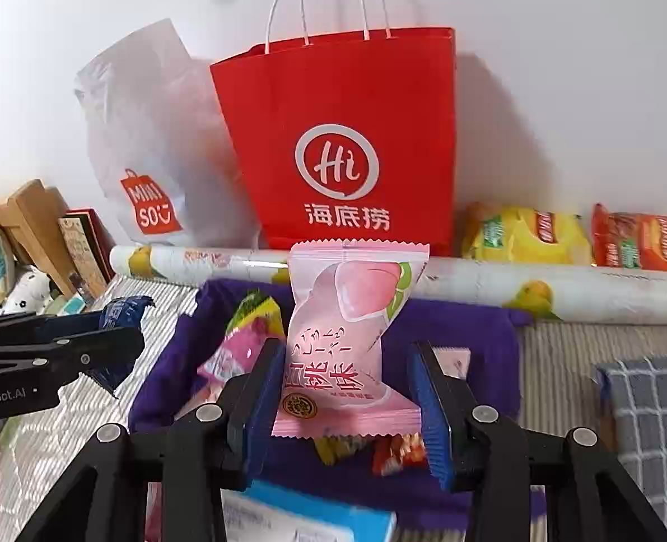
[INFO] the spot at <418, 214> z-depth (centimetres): 33
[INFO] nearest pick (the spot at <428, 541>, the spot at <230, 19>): spot at <428, 541>
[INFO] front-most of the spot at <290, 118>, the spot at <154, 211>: spot at <290, 118>
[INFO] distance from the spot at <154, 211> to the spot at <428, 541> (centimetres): 47
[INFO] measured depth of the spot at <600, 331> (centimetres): 30
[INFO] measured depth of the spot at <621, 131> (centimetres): 29
